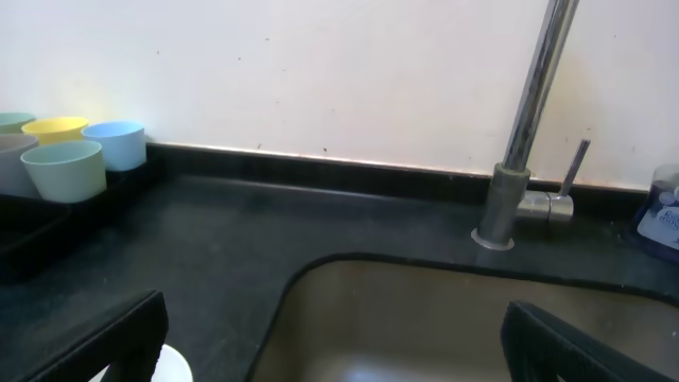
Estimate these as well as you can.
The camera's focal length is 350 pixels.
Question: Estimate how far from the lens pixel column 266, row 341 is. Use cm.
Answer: 27.3 centimeters.

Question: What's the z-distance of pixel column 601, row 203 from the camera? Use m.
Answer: 0.462 meters.

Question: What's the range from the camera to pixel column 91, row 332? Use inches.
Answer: 2.9 inches.

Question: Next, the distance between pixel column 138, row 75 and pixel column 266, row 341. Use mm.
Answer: 448 millimeters.

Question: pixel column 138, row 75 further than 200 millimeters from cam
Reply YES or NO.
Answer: YES.

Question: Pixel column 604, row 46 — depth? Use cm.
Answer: 41.7 centimeters.

